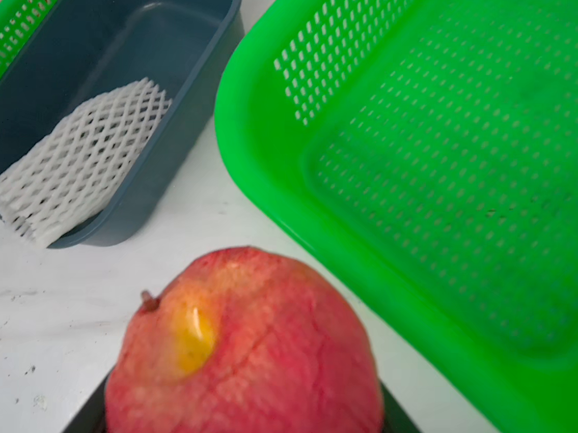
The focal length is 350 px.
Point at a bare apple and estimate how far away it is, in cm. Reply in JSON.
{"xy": [241, 372], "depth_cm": 6.0}
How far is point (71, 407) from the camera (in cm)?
25.9
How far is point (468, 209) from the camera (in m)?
0.23
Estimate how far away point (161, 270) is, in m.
0.27
